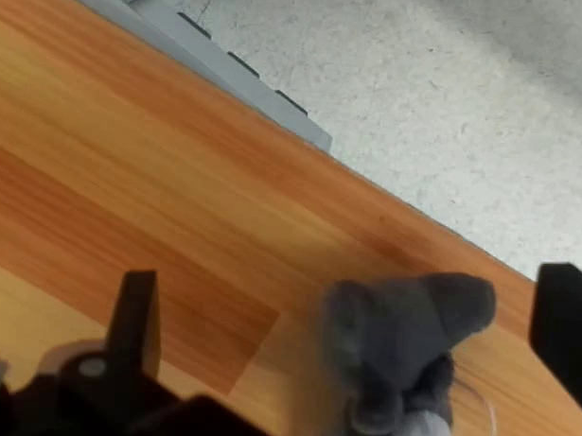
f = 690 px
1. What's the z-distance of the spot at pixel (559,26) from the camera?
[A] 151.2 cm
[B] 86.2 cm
B
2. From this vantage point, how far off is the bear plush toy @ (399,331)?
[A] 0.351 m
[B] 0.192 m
B
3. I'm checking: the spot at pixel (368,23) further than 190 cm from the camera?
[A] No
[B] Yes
A
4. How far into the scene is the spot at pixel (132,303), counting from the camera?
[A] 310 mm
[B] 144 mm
B
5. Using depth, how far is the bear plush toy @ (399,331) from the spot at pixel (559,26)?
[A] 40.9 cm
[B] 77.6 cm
B
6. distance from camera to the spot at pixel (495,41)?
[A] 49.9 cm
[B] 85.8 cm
B
